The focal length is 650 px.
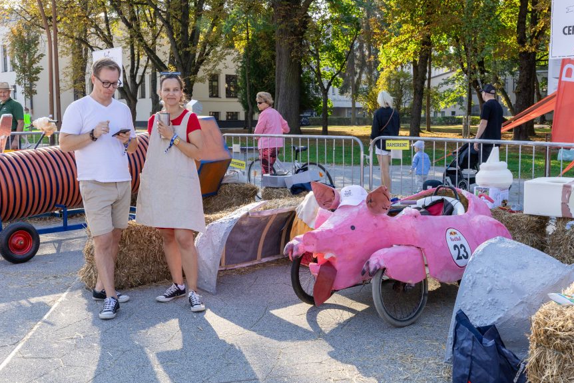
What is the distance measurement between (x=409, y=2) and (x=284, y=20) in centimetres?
544

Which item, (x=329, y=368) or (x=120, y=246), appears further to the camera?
(x=120, y=246)

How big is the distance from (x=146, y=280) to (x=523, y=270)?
11.5 ft

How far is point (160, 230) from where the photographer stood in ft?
17.7

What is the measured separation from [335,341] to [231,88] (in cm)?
5360

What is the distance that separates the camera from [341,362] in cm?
419

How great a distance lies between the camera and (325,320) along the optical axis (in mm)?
5044

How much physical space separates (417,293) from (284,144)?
6.02 m

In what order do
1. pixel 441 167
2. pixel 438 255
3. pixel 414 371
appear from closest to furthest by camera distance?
pixel 414 371
pixel 438 255
pixel 441 167

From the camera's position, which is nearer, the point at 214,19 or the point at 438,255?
the point at 438,255

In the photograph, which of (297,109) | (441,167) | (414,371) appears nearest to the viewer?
(414,371)

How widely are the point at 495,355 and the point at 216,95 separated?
5409 centimetres

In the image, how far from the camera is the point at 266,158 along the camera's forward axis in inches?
441

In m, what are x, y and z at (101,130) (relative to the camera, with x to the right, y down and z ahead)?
(-1.40, -0.46, 4.88)

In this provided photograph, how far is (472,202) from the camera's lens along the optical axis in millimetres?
5628

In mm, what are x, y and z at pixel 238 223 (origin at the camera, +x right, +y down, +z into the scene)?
(-462, 306, 6166)

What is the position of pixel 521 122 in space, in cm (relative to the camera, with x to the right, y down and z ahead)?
(570, -167, 1574)

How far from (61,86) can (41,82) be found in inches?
266

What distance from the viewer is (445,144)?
27.0 feet

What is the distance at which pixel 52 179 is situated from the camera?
26.3ft

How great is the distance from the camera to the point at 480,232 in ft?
17.7

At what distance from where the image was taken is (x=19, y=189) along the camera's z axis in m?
7.62

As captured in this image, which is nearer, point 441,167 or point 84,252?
point 84,252
